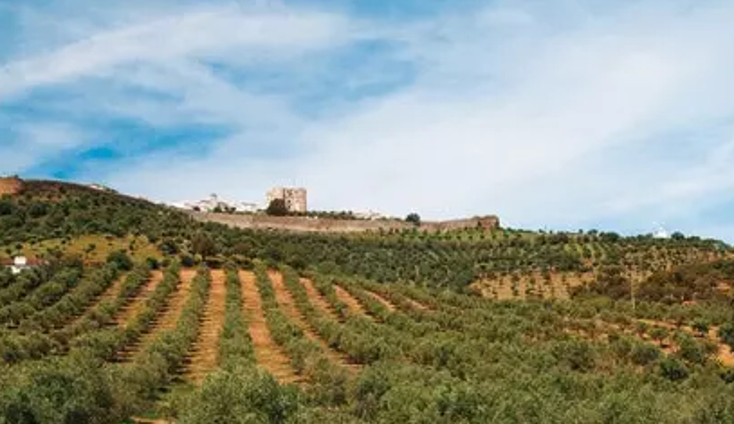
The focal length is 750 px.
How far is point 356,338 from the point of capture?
223 ft

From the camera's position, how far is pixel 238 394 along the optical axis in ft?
94.0

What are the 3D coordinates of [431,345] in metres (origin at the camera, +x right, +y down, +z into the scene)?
(5.41, 11.09, 61.62)

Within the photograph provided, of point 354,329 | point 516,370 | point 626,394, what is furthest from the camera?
point 354,329

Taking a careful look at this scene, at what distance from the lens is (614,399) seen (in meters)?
31.3

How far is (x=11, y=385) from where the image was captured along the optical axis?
35271 millimetres

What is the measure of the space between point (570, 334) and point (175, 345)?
129 ft

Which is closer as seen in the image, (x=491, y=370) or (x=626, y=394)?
(x=626, y=394)

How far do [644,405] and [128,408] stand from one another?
28819 mm

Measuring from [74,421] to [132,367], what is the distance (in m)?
18.3

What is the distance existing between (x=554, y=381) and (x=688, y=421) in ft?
72.9

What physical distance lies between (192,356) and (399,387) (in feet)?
104

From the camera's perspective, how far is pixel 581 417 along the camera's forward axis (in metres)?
26.5

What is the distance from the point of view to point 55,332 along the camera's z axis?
227 ft

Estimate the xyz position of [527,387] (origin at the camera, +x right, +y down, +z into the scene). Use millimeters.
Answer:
(9472, 10331, 43409)

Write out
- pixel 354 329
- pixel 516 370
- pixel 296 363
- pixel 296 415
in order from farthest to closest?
pixel 354 329, pixel 296 363, pixel 516 370, pixel 296 415

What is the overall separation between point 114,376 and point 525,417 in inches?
1098

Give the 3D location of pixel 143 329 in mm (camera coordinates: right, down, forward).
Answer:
(-21898, 11589, 74892)

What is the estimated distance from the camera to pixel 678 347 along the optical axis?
68540 millimetres

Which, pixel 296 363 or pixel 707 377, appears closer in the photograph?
pixel 707 377

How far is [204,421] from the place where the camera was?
2701cm

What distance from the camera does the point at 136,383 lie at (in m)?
50.0

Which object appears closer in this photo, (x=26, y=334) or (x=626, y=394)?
(x=626, y=394)
